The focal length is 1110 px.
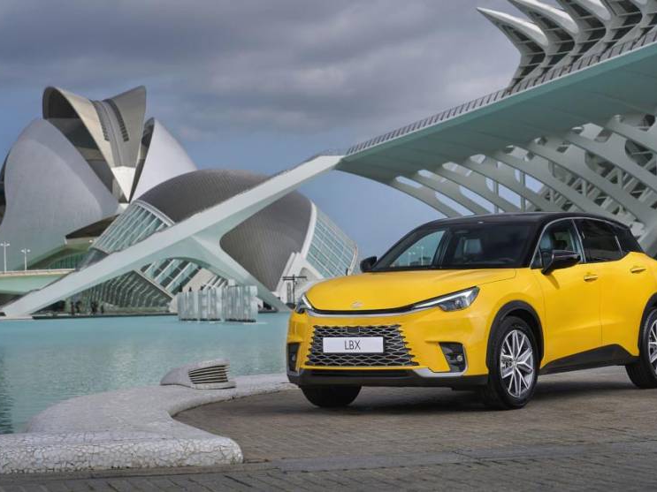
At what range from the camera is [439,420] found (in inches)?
308

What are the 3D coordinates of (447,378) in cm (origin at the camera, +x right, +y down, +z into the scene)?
(86, 96, 795)

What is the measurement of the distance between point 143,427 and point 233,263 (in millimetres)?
56936

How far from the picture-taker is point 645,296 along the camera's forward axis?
10.1 metres

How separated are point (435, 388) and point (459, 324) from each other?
3.24 m

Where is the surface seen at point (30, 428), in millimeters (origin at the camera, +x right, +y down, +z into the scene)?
(-1965, 1207, 7318)

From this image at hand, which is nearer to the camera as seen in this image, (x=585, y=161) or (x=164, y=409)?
(x=164, y=409)

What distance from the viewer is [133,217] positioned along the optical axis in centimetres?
7605

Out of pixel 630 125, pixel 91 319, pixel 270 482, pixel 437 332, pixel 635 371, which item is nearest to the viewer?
pixel 270 482

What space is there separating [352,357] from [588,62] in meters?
38.6

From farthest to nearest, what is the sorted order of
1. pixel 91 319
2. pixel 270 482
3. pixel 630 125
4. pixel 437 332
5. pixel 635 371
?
1. pixel 91 319
2. pixel 630 125
3. pixel 635 371
4. pixel 437 332
5. pixel 270 482

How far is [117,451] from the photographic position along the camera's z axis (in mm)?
5807

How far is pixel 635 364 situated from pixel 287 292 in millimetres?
68152

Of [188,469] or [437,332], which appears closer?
[188,469]

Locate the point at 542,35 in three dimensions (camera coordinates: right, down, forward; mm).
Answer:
(14450, -14211, 74514)

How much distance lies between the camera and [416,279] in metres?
8.30

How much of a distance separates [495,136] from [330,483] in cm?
5220

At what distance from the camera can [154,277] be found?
71708mm

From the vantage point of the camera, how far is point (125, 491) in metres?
5.08

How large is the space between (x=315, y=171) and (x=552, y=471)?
2323 inches

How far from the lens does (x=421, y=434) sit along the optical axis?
706 cm

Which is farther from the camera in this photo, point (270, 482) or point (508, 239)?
point (508, 239)

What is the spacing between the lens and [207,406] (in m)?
9.04
